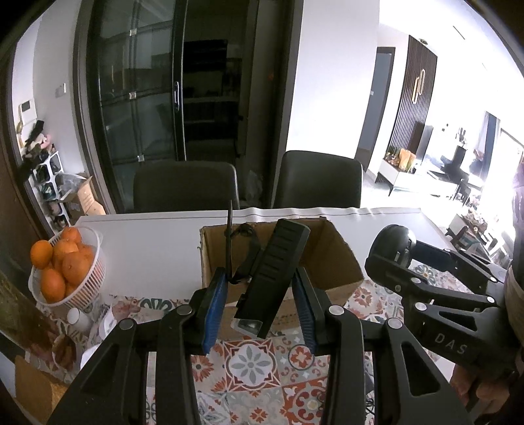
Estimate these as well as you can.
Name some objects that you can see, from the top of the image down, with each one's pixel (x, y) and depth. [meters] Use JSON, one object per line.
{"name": "black chair", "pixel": [307, 179], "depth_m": 0.796}
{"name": "black chair", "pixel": [169, 185], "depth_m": 0.606}
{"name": "cardboard box", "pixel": [330, 265], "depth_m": 0.371}

